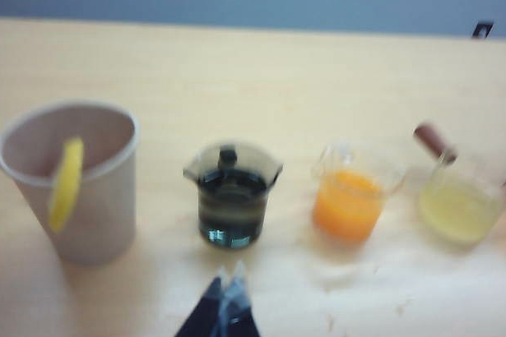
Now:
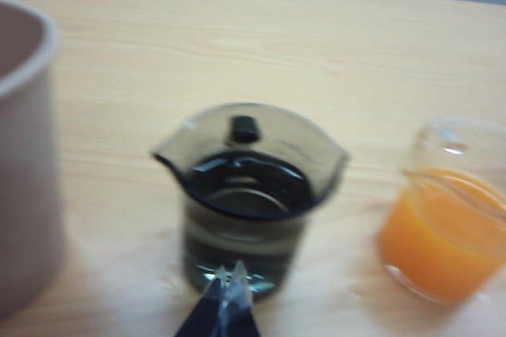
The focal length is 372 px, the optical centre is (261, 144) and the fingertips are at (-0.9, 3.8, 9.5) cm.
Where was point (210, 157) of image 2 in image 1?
[212, 173]
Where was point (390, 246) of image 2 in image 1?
[317, 215]
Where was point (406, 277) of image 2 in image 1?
[327, 231]
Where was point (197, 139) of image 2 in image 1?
[204, 163]
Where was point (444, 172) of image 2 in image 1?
[339, 173]
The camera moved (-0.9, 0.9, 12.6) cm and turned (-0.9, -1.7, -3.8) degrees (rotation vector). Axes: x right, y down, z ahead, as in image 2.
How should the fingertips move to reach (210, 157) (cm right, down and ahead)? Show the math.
Match in image 1: (212, 173)
Lens distortion: small, but the parallax is too slight for a reliable depth
Estimated depth ≈ 14.2 cm
Right of the camera = (x - centre x) × depth / focal length = (210 - 261) × 14.2 / 372 = -1.9 cm
Down from the camera = (y - centre y) × depth / focal length = (157 - 144) × 14.2 / 372 = 0.5 cm
From the fingertips = (right, down, depth) - fingertips = (-1.9, 0.5, 14.2) - (-0.9, 3.8, 9.5) = (-1.0, -3.3, 4.7) cm
Is that point where the fingertips would close? no
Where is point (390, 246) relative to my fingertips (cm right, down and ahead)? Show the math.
Match in image 1: (317, 215)
Lens distortion: small
With the camera's turn undone = (317, 215) rotated by (0.9, 1.7, 3.8) degrees = (323, 213)
Shift in x = 323 - 390 = -67 px
Pixels from centre = 323 - 261 = 62 px
Depth = (focal length × move right - pixels from centre × move ahead) / shift = (372 × (-0.9) - 62 × 12.6) / (-67) = (-334.8 - 781.2) / (-67) = -1116 / (-67) = 16.7 cm
Right of the camera = (x - centre x) × depth / focal length = (390 - 261) × 16.7 / 372 = 5.8 cm
Down from the camera = (y - centre y) × depth / focal length = (246 - 144) × 16.7 / 372 = 4.6 cm
From the fingertips = (right, down, depth) - fingertips = (5.8, 4.6, 16.7) - (-0.9, 3.8, 9.5) = (6.7, 0.8, 7.2) cm
Is that point where the fingertips would close? no
